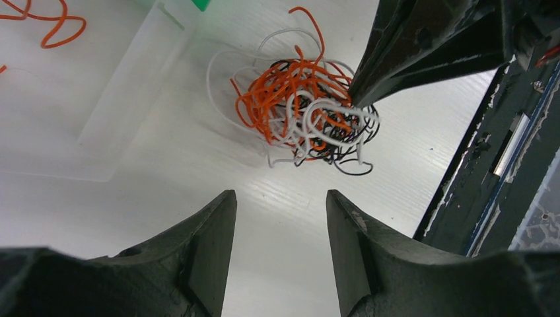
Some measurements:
closer one (the surface at (347, 260), the surface at (384, 137)): the surface at (347, 260)
true distance the surface at (154, 34) to the surface at (62, 172): 4.5 inches
depth to the surface at (154, 34): 6.3 inches
